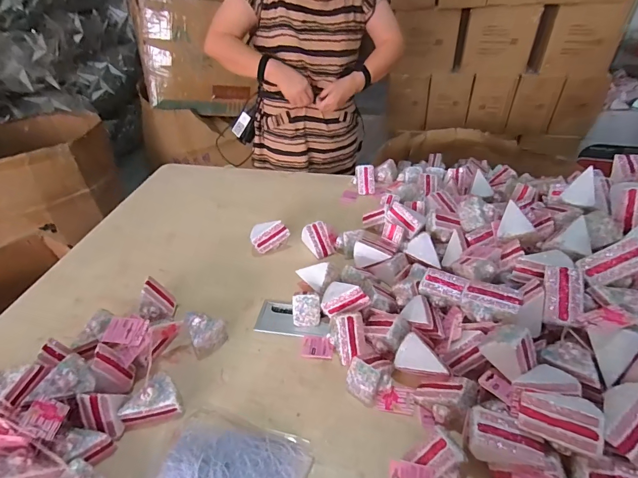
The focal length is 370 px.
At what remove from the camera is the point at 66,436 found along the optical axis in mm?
544

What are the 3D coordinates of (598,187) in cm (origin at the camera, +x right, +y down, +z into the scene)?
(66.5, -12.2, 88.2)

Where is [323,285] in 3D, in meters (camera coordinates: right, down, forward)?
(0.010, 0.096, 0.773)

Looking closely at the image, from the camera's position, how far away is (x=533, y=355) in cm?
57.4

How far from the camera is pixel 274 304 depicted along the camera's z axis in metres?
0.815

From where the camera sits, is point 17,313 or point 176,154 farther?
point 176,154

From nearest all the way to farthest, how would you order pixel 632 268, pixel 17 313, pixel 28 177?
1. pixel 632 268
2. pixel 17 313
3. pixel 28 177

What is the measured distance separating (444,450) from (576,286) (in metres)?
0.331

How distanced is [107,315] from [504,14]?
8.848ft

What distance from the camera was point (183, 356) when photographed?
71.9 centimetres

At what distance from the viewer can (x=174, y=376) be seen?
2.261ft

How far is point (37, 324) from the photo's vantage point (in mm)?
778

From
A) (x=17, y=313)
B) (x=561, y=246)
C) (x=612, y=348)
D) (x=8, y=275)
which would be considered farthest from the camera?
(x=8, y=275)

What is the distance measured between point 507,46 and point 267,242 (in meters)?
2.313

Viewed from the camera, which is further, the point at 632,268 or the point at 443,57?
the point at 443,57

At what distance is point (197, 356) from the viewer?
28.00 inches

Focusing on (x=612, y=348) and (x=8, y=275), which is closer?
(x=612, y=348)

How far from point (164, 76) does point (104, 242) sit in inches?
68.91

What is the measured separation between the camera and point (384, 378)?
2.058 ft

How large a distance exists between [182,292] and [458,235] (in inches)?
25.17

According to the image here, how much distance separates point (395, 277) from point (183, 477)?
0.535 metres

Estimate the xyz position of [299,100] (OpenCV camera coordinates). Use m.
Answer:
(-0.062, -0.442, 1.186)

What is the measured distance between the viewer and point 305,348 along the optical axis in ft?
2.357
